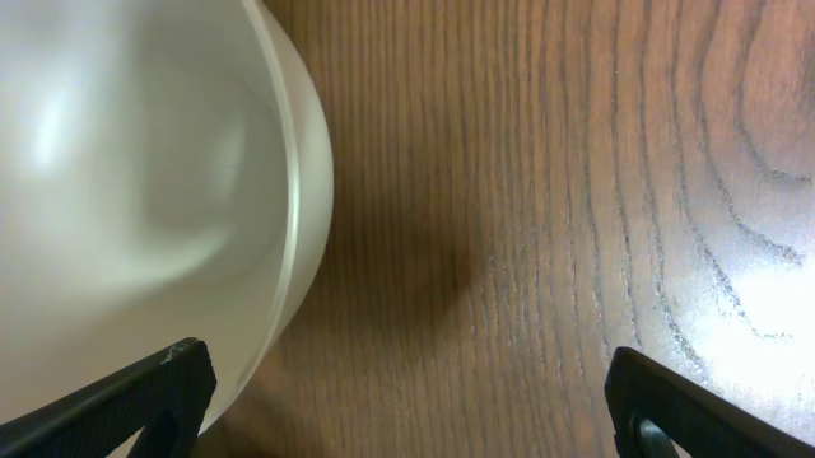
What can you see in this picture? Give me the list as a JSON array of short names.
["white bowl", "brown wood-grain surface", "two black gripper fingers"]
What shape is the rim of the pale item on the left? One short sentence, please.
The visible part of its rim is a smooth, rounded curve.
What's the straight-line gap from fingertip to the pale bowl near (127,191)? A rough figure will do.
15 cm
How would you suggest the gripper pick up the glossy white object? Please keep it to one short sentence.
Pinch its rim gently, with one finger inside and one outside, and keep it level.
